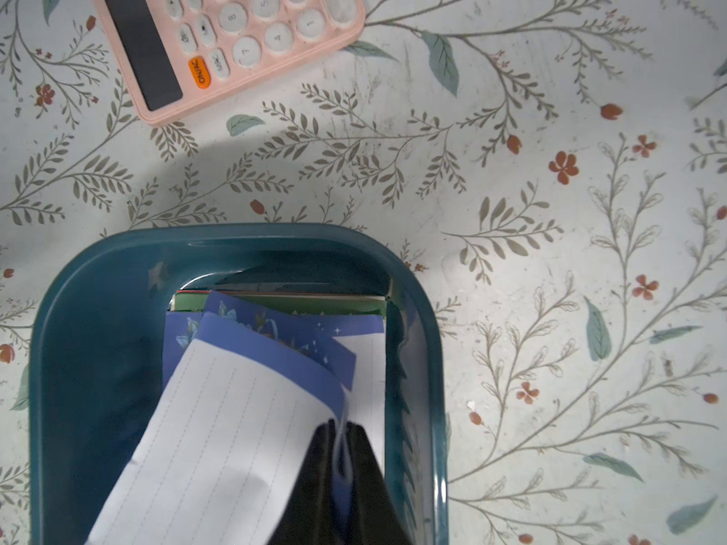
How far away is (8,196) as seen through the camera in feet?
0.577

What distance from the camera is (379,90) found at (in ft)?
0.599

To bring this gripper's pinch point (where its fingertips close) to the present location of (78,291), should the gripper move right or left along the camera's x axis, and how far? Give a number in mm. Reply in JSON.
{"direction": "left", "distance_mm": 114}

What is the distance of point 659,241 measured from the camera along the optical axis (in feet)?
0.622

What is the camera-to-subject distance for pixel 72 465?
0.417 feet

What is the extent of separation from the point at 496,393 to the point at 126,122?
0.895 ft

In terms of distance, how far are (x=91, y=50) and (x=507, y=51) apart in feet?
0.835

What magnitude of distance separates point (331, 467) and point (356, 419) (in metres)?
0.065

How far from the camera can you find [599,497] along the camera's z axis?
192 mm

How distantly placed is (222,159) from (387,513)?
18.5cm

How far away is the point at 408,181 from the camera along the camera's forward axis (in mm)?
185

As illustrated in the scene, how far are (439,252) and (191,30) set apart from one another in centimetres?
18.5

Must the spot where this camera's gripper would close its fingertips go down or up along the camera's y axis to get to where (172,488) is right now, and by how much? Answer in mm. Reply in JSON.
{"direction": "down", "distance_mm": 19}

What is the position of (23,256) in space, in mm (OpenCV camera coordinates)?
(-214, -9, 177)

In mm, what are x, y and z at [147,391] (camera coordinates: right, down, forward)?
(-124, 64, 168)

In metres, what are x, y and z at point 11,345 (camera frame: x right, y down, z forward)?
(-0.223, 0.043, 0.178)

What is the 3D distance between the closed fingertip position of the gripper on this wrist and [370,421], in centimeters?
4.3

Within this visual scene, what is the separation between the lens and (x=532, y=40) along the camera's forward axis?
18.5cm

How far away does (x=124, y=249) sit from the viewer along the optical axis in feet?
0.390

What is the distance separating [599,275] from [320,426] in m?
0.187

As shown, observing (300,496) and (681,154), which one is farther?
(681,154)

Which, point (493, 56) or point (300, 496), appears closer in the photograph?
point (300, 496)

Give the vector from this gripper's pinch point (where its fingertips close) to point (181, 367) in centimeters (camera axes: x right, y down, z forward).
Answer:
(-6.0, -1.7, 1.0)

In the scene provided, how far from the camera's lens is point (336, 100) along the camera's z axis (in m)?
0.182
